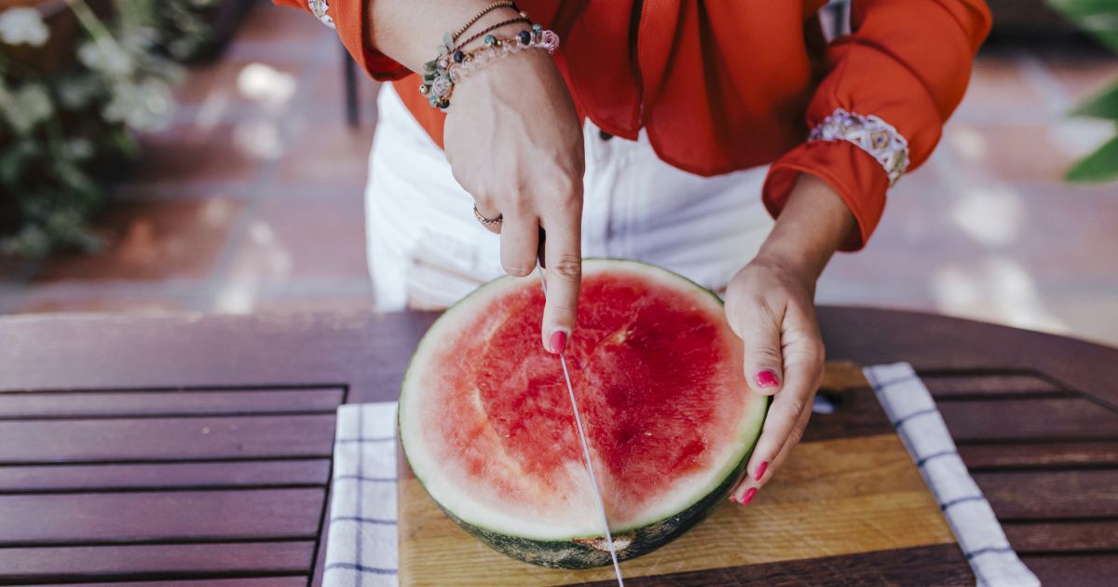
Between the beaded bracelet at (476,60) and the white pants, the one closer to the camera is the beaded bracelet.
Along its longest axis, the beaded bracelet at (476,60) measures 79 mm.
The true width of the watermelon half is 226 mm.
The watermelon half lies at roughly 714 mm from the camera.
